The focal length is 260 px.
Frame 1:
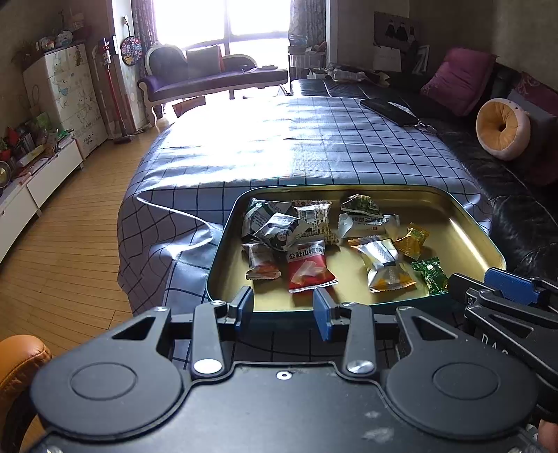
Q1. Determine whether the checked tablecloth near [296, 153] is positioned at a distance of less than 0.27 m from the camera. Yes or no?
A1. no

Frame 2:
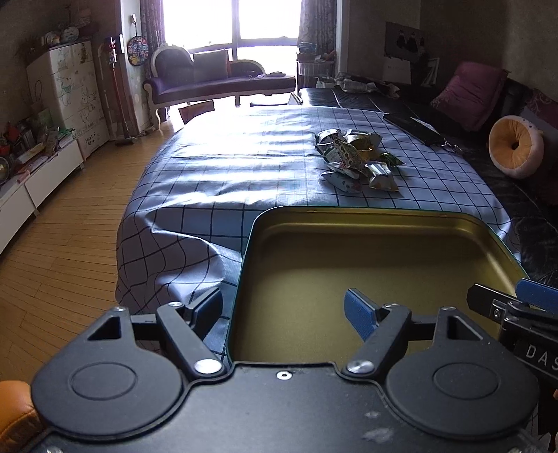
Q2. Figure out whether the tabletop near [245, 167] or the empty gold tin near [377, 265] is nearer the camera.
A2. the empty gold tin

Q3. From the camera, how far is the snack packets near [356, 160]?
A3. 0.367 m

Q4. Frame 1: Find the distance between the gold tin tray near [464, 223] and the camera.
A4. 0.285 m

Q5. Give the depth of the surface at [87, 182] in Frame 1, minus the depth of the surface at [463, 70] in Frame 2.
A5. 0.273 m

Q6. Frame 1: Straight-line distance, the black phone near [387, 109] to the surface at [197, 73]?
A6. 2.741 m

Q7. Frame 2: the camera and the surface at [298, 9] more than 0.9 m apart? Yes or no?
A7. yes

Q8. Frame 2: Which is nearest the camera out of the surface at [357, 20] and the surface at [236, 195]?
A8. the surface at [236, 195]

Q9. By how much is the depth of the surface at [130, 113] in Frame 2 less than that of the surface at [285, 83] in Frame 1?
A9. 0.371 m

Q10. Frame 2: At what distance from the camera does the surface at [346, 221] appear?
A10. 0.315 m

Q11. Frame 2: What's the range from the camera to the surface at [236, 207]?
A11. 0.333 m

